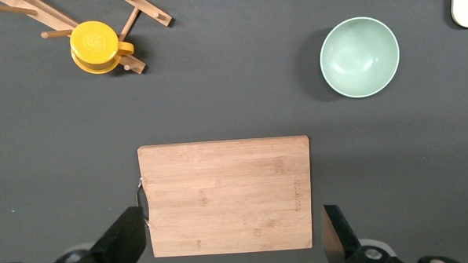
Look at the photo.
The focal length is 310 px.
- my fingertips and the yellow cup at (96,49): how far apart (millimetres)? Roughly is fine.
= 402
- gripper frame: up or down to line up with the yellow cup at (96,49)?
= up
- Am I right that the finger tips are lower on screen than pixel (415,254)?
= no
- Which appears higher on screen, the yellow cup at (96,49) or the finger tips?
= the yellow cup at (96,49)
